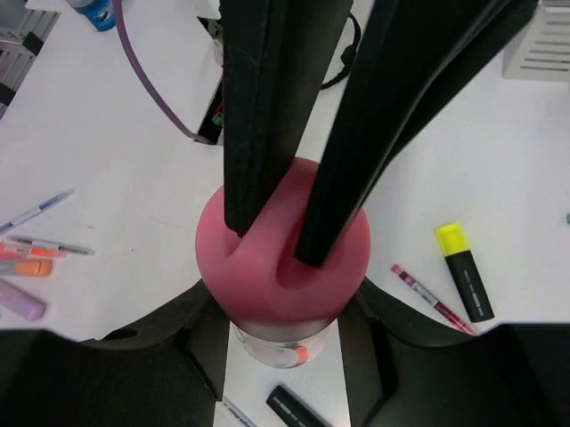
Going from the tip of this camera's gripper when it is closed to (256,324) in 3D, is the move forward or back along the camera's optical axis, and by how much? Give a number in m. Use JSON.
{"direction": "back", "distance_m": 0.071}

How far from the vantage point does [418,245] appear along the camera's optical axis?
1.309ft

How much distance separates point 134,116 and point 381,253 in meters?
0.424

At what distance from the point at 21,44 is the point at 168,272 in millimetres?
520

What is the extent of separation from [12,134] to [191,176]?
1.178 ft

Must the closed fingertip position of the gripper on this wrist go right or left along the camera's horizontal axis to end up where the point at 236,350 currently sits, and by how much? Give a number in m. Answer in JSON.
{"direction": "left", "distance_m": 0.062}

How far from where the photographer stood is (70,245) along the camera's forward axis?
1.627ft

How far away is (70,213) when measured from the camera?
513 mm

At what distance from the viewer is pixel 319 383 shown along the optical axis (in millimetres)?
379

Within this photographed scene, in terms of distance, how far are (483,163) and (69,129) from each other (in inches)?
24.03

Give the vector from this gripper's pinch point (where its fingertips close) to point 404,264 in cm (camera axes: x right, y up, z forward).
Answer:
(13.1, -3.1, 24.7)

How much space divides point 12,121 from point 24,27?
0.208 meters

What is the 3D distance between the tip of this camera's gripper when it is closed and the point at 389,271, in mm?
276

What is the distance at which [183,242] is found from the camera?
1.509ft

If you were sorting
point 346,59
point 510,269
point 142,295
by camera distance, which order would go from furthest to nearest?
point 346,59 > point 142,295 > point 510,269

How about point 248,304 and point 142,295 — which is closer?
point 248,304

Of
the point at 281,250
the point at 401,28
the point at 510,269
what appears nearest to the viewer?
the point at 401,28

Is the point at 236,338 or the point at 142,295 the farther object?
the point at 142,295

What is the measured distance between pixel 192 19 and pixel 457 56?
0.643 m

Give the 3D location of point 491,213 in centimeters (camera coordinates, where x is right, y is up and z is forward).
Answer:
(22.5, 0.5, 39.1)

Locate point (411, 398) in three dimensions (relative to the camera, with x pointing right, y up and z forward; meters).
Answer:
(0.021, -0.031, 0.060)

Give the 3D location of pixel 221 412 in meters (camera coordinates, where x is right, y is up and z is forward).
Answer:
(-0.079, -0.219, 0.391)

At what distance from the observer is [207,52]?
549 millimetres

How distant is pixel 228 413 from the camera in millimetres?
388

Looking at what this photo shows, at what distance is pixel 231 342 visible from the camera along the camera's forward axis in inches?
16.25

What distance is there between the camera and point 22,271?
1.599 ft
